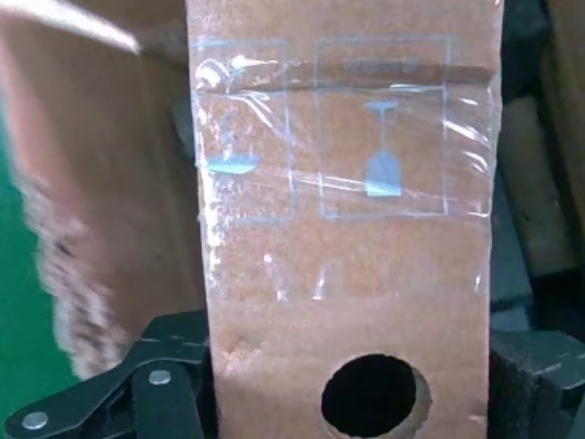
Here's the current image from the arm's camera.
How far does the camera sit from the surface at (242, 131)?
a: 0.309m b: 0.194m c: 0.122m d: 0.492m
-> c: 0.122m
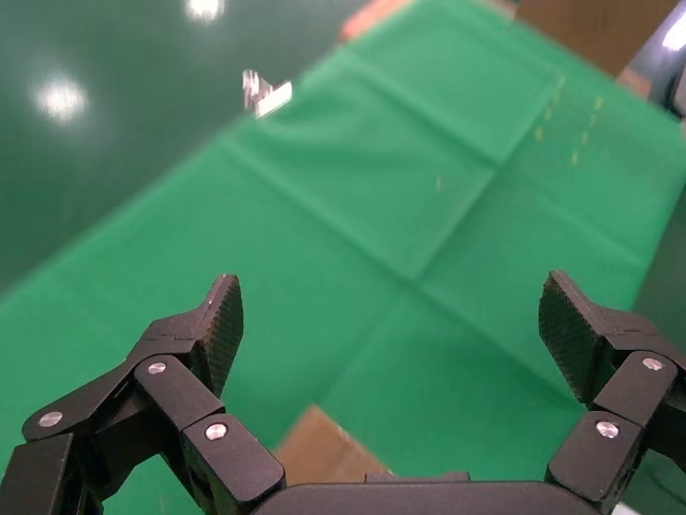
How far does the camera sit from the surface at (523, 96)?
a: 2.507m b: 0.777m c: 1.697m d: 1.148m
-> b: 0.777m
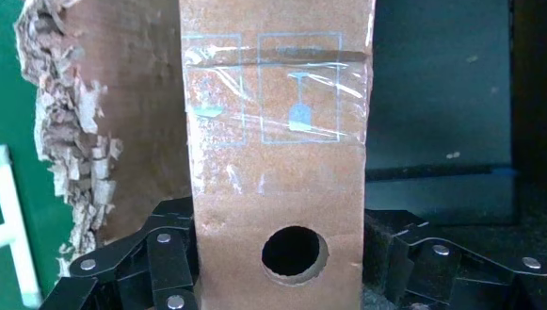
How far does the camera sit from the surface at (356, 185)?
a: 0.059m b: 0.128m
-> b: 0.128m
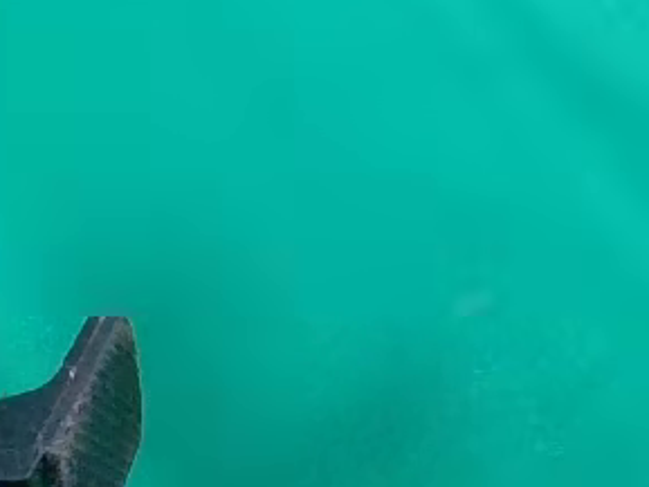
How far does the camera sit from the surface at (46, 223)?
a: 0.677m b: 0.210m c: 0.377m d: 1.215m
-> c: 0.377m
